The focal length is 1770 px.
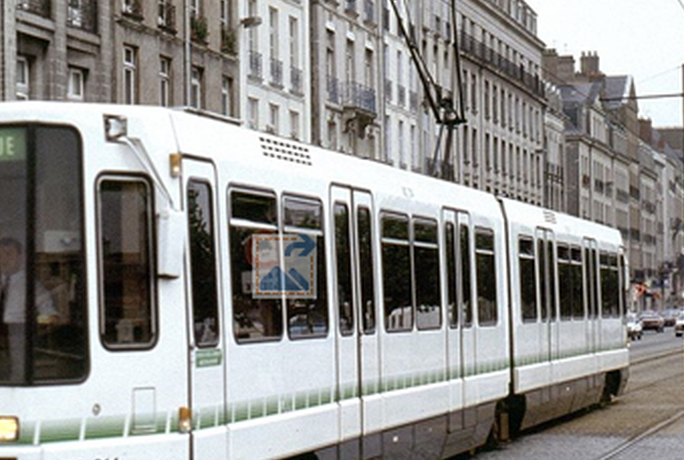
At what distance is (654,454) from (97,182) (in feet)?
35.0

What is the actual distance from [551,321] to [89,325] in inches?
530

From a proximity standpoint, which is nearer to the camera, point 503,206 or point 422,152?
point 503,206

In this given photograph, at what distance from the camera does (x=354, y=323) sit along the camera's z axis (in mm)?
14176

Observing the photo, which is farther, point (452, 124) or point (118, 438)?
point (452, 124)

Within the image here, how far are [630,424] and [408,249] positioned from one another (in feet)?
30.5

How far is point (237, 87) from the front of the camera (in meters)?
55.0

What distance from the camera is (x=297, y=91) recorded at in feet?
199

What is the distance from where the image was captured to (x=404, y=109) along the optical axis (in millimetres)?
72630

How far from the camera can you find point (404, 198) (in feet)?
52.7

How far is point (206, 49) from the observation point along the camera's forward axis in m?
52.5

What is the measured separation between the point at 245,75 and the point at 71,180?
45.5 metres

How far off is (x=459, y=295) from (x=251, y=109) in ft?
127

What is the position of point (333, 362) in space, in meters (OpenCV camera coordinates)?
(-0.06, 1.02, 13.62)

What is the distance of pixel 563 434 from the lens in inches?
897

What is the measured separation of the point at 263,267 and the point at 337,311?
1639 millimetres

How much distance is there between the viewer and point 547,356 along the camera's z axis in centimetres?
2273

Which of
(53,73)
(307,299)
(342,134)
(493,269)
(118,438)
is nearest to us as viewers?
(118,438)

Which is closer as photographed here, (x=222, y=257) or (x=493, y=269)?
(x=222, y=257)

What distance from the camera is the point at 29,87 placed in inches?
1675

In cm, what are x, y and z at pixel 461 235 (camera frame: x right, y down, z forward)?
(123, 5, 1825)

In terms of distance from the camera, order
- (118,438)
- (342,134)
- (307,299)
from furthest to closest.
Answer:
(342,134) > (307,299) > (118,438)

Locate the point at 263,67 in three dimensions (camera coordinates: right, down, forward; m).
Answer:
(-2.55, -5.26, 57.31)
